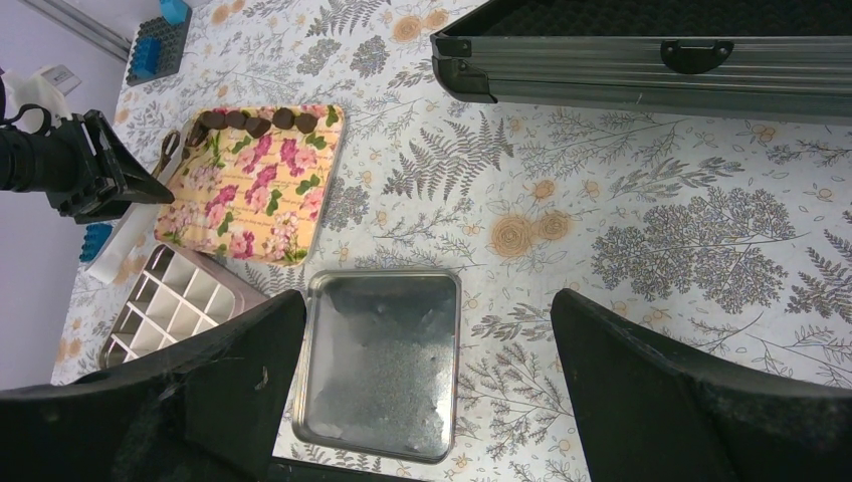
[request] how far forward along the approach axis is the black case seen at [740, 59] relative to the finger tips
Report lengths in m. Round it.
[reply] approximately 0.14 m
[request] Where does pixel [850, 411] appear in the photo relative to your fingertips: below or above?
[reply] below
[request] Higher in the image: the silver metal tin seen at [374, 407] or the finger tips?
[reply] the finger tips
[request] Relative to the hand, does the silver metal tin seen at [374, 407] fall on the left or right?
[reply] left
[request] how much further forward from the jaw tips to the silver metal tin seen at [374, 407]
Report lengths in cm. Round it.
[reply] approximately 8 cm
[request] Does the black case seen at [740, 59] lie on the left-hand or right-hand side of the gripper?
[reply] right
